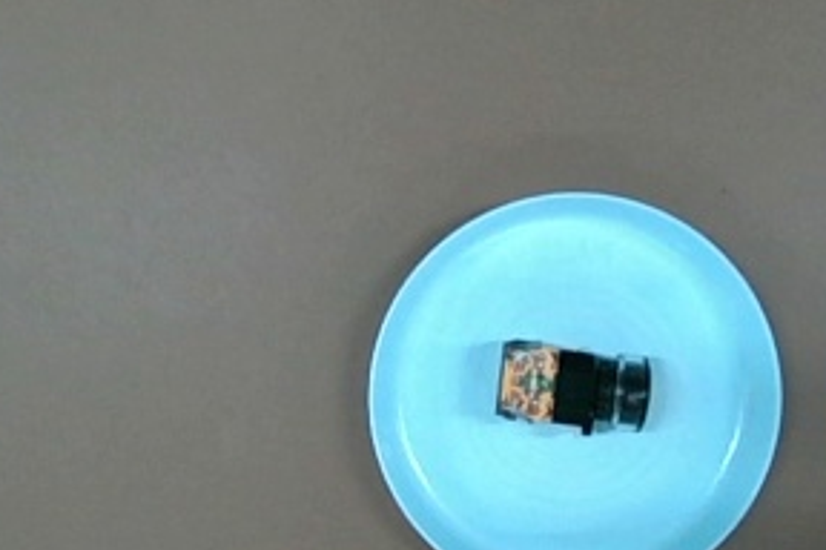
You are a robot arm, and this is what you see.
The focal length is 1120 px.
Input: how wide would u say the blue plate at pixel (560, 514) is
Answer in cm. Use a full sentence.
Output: The blue plate at pixel (560, 514) measures 18.6 cm across.
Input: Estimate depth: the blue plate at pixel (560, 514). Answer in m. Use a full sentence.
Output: Relative to the camera, the blue plate at pixel (560, 514) sits at a depth of 0.519 m.
